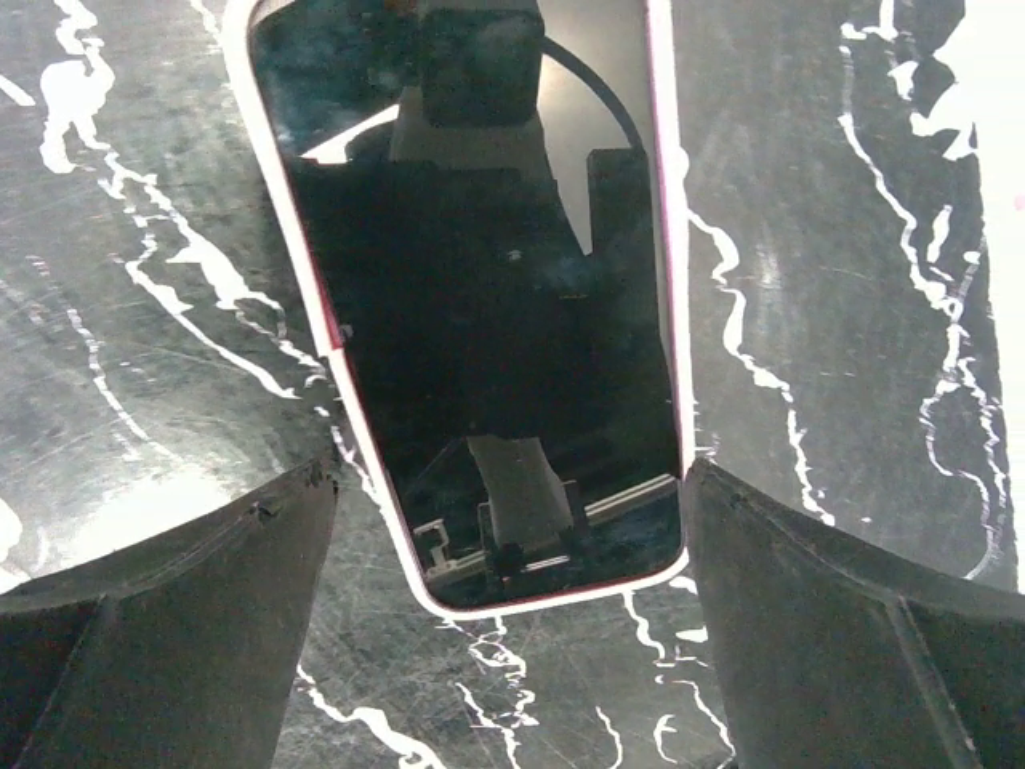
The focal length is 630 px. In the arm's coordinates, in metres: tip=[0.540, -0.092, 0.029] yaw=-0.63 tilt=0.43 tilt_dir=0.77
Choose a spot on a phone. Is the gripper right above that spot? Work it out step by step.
Phone: at (471, 164)
Where the gripper would land: (506, 468)
Offset right in the image ≈ -0.006 m
Offset up in the image ≈ 0.070 m
Image right, in the arm's axes = (cos(yaw), sin(yaw)) = (cos(-0.63), sin(-0.63)) = (0.808, -0.589)
Image up, in the arm's axes = (-sin(yaw), cos(yaw)) = (0.589, 0.808)
Move = offset right × image right + offset up × image up = -0.006 × (0.808, -0.589) + 0.070 × (0.589, 0.808) = (0.036, 0.060) m
New position = tip + move = (0.540, -0.092) + (0.036, 0.060) = (0.576, -0.032) m
Distance to move = √(0.036² + 0.060²) = 0.070 m
Lined up (within 0.02 m)? 0.070 ≥ 0.02, so no
